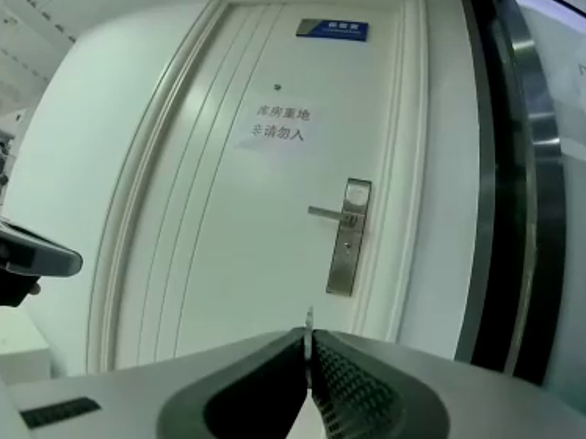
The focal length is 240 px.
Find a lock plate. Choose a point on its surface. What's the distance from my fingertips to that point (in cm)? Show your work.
Where the fingertips would meet: pixel (294, 331), depth: about 10.7 cm
Lock plate: pixel (348, 234), depth: about 67.5 cm
Forward = object depth - fingertip depth = 67.5 - 10.7 = 56.8 cm
Right of the fingertips: about 12.1 cm
Down from the fingertips: about -1.1 cm
Total distance = sqrt(forward^2 + right^2 + down^2) = sqrt(56.8^2 + 12.1^2 + (-1.1)^2) = 58.1 cm
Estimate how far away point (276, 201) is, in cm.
72.5
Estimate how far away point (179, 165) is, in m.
0.79
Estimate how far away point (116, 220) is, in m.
0.73
